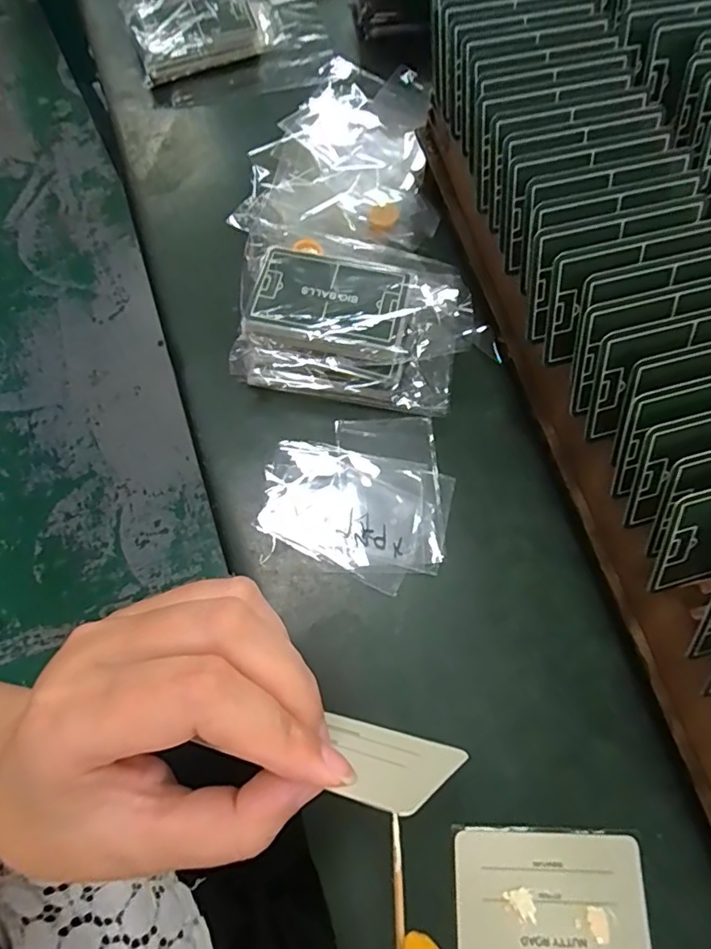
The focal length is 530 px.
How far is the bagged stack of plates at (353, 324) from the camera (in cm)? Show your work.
Edges: (239, 293), (478, 335)
True size ≈ 14.3 cm
Size in pixels = √((478 − 239)² + (335 − 293)²) = 243 px
Distance = focal length × true size ÷ size in pixels = 530 × 14.3 ÷ 243 = 31.2 cm
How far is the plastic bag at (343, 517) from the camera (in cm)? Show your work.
Edges: (258, 512), (449, 511)
True size ≈ 10.7 cm
Size in pixels = √((449 − 258)² + (512 − 511)²) = 191 px
Distance = focal length × true size ÷ size in pixels = 530 × 10.7 ÷ 191 = 29.7 cm
